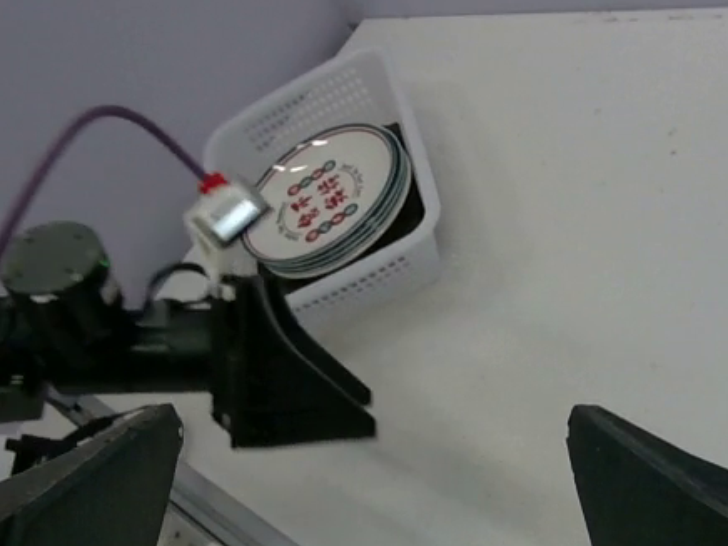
Is the bin located at (396, 247) located more distant from the camera compared to point (201, 77)? Return JSON.
Answer: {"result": false}
Is point (257, 371) located more distant from the camera compared to point (605, 346)? Return JSON.
Answer: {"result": false}
Is point (227, 222) located more distant from the camera compared to point (505, 60)? Return JSON.
Answer: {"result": false}
Is point (154, 381) located more distant from the camera compared to point (516, 500)? Return JSON.
Answer: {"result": false}
